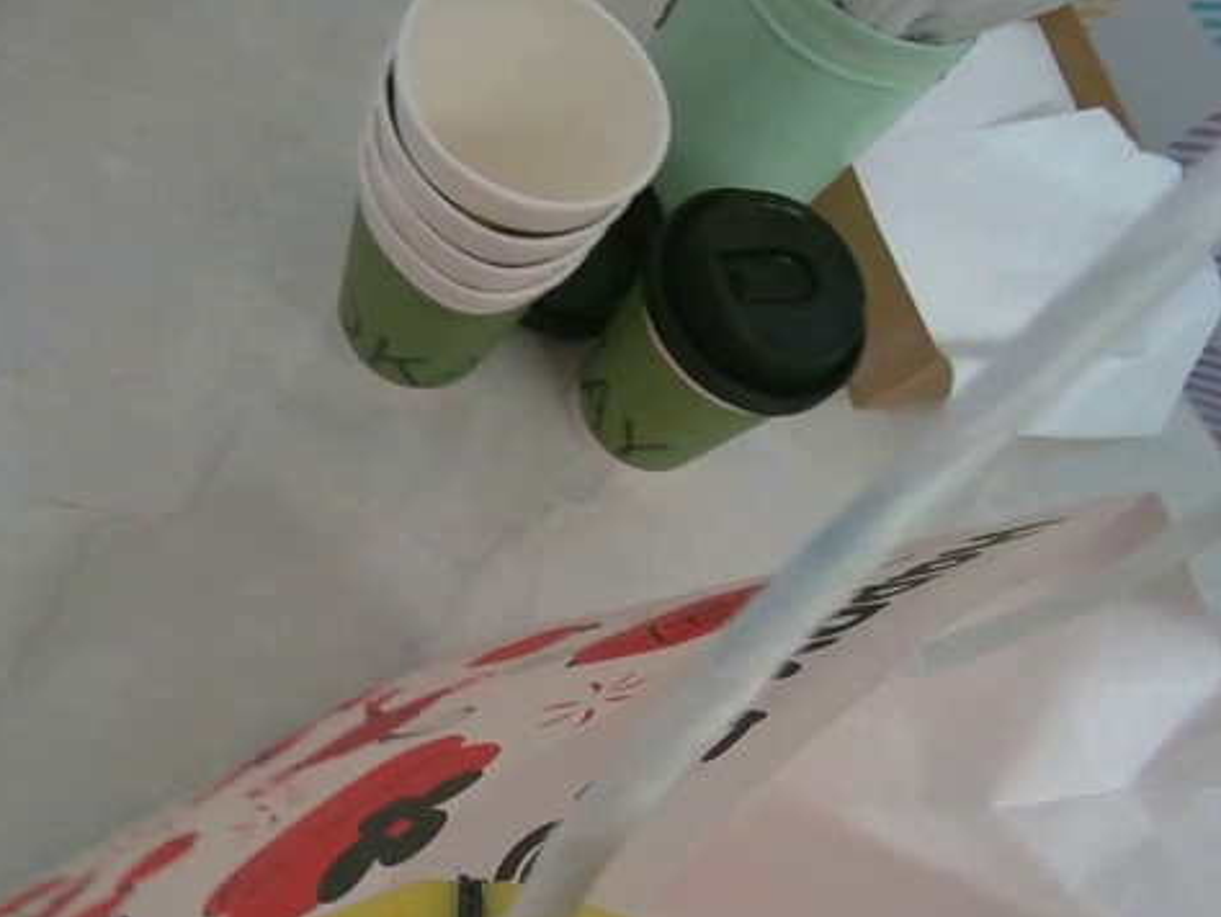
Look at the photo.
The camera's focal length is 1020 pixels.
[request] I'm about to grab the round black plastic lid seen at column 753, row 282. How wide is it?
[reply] roughly 81 mm
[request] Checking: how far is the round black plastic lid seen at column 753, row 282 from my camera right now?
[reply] It's roughly 356 mm from the lens.
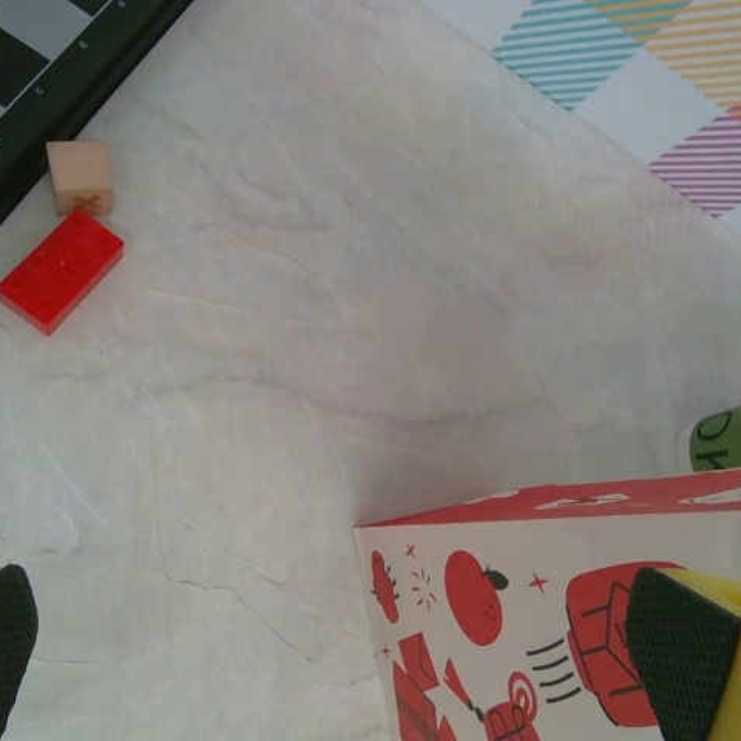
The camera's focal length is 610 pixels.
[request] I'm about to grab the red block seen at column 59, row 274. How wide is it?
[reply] roughly 34 mm
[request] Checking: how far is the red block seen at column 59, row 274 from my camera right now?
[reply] It's roughly 316 mm from the lens.
